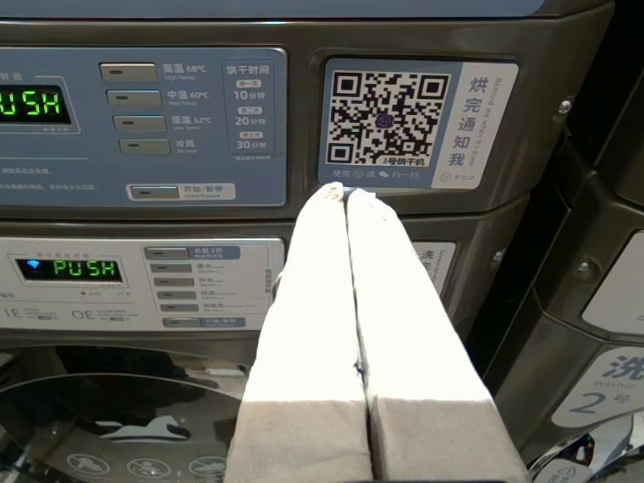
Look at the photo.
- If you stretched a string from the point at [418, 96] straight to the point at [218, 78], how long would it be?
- ~105 millimetres.
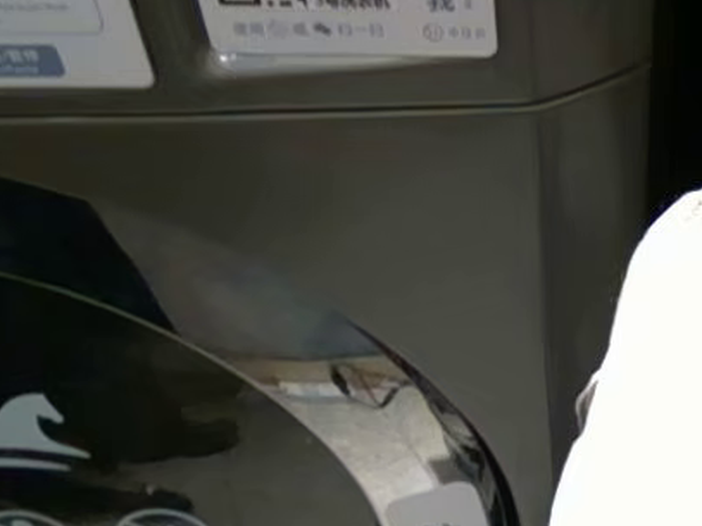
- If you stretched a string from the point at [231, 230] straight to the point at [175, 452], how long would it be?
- ~185 millimetres.
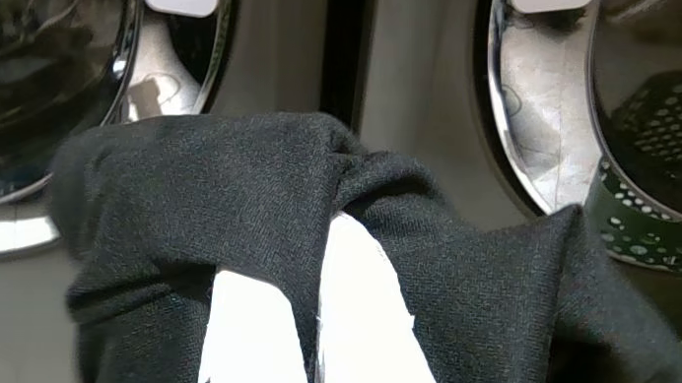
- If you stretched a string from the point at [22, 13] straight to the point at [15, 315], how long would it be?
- ~339 millimetres.
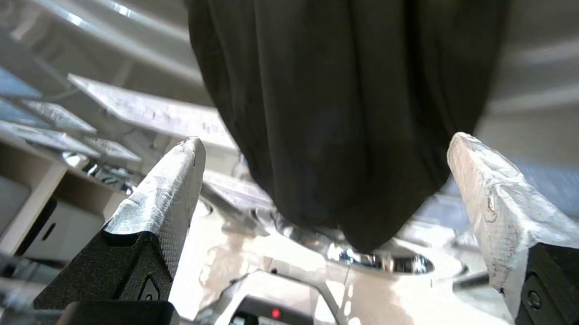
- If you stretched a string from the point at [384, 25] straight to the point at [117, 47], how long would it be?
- ~200 millimetres.
